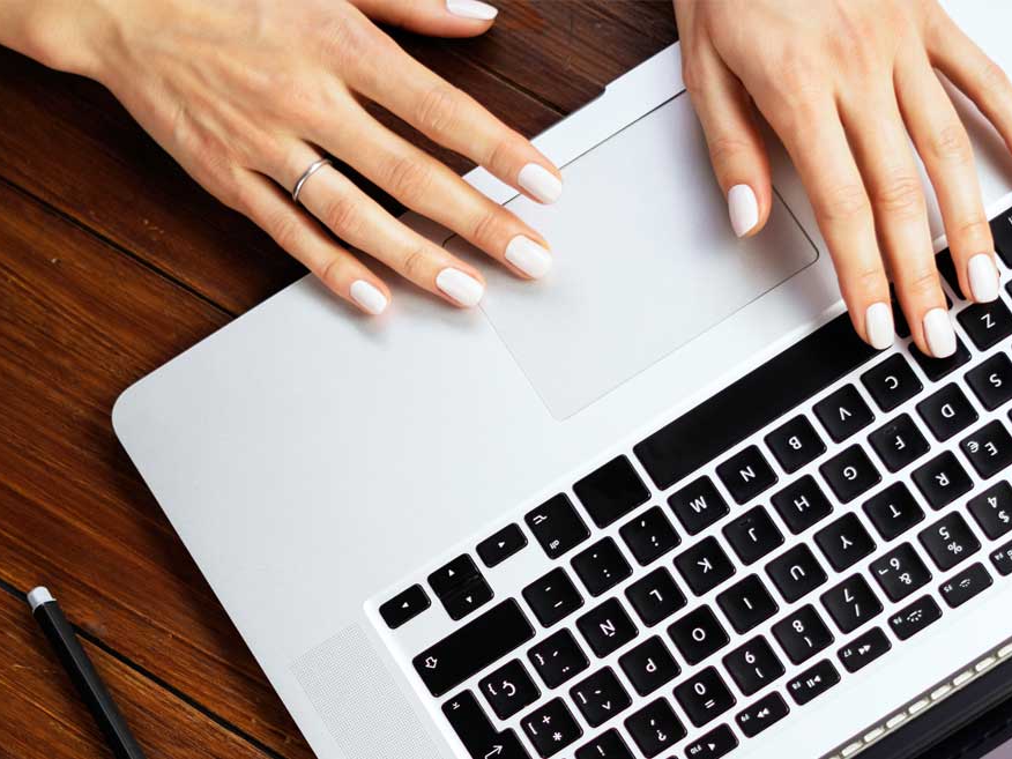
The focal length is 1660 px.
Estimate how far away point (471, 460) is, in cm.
53.4
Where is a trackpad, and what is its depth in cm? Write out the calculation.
Location: (637, 260)
Edge pixels: (515, 358), (782, 158)
Apparent size = sqrt((782 - 515)**2 + (358 - 158)**2) = 334 px
Physical size ~ 10.9 cm
Distance from the camera = focal length * physical size / apparent size = 1660 * 10.9 / 334 = 54.2 cm
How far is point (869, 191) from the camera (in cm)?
54.5
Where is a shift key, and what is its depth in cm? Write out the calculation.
Location: (474, 647)
Edge pixels: (423, 679), (525, 614)
Apparent size = sqrt((525 - 423)**2 + (679 - 614)**2) = 121 px
Physical size ~ 3.9 cm
Distance from the camera = focal length * physical size / apparent size = 1660 * 3.9 / 121 = 53.5 cm
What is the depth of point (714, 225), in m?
0.540
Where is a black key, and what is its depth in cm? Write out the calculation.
Location: (752, 402)
Edge pixels: (645, 468), (858, 335)
Apparent size = sqrt((858 - 645)**2 + (468 - 335)**2) = 251 px
Physical size ~ 8.1 cm
Distance from the camera = focal length * physical size / apparent size = 1660 * 8.1 / 251 = 53.6 cm
